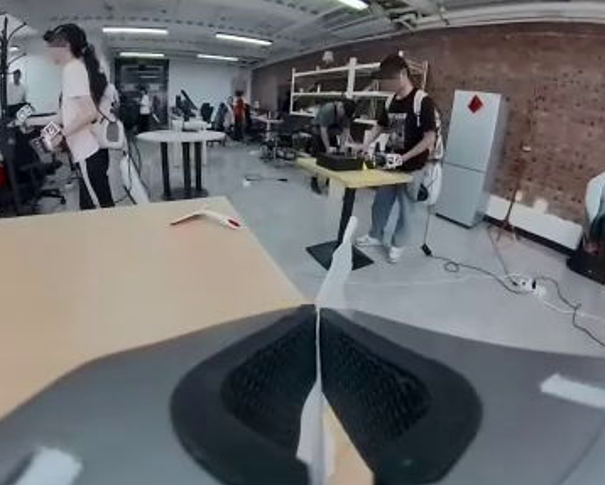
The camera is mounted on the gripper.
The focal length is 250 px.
Along the camera's optical axis, how much farther is pixel [516, 130] than pixel [120, 333]? Roughly is fine. Write numbers in words.
One hundred eighty-four centimetres
Along the camera's optical axis, how much farther is pixel [283, 98] than pixel [536, 249]? Roughly is fine. Write numbers in words.
Two hundred seventy-two centimetres
Along the viewing direction, how far away is pixel [487, 98]? Roughly is fine. Write numbers in words.
One hundred ninety-six centimetres
What is the depth value of pixel [479, 142]? Roughly is fine. Write numbers in words.
Two hundred twenty centimetres
what is distance of pixel [524, 117] to the camera
Roughly is fine. Write numbers in words.
Two hundred nine centimetres
Give the 3D distance separating pixel [524, 117] and pixel [479, 142]. Roughly is fine. Write numbers in words.
Seventy-seven centimetres
